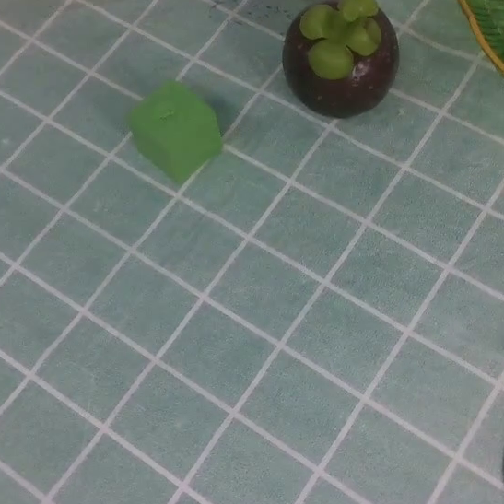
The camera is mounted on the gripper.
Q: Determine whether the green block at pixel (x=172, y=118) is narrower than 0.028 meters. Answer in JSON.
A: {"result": false}
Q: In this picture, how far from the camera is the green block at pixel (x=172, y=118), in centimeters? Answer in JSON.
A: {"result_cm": 43.7}
